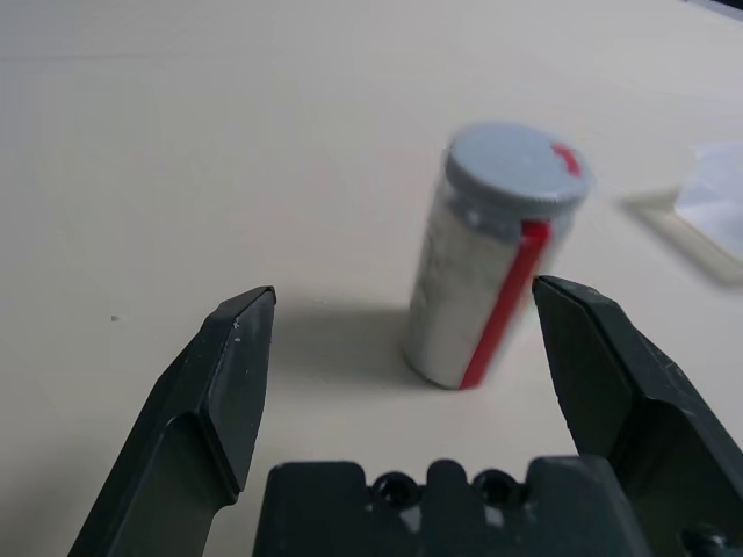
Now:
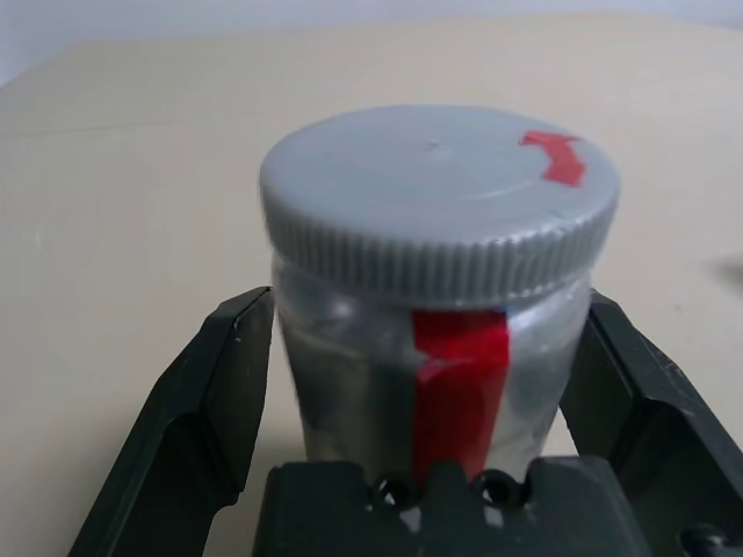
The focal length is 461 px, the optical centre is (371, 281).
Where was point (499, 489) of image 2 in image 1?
on the gripper
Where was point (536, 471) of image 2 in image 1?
on the gripper
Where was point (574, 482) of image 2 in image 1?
on the gripper
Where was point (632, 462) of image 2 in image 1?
on the gripper
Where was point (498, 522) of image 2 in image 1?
on the gripper
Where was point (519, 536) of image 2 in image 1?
on the gripper
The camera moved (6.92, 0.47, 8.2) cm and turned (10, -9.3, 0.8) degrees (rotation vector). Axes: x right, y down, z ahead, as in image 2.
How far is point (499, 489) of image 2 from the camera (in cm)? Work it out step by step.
In image 1: it moves with the camera, so can't triangulate
Depth by eye ≈ 6.3 cm
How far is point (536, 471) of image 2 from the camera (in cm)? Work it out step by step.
In image 1: it moves with the camera, so can't triangulate
Depth by eye ≈ 6.2 cm
